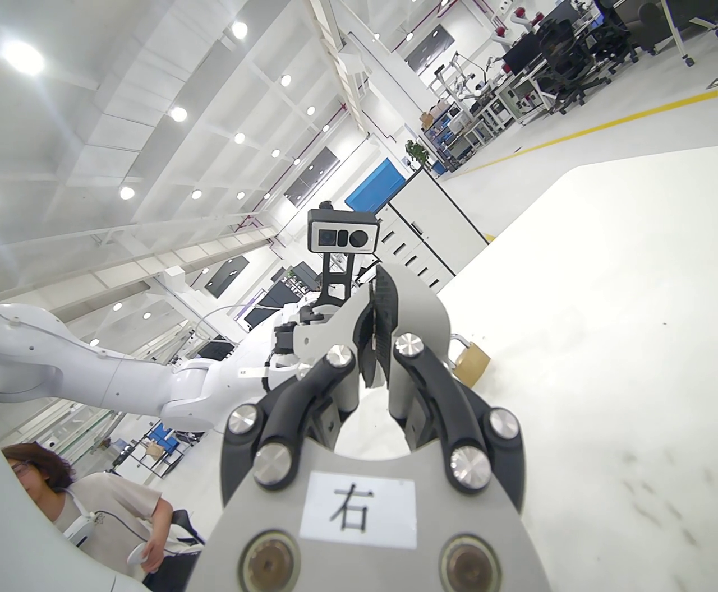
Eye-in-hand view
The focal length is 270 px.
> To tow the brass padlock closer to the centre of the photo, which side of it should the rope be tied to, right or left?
Left.
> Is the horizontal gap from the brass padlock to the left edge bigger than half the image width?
Yes.
